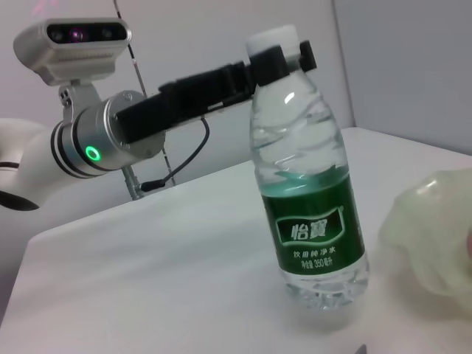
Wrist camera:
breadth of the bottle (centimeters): 5.8
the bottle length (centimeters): 18.6
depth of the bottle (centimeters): 27.3
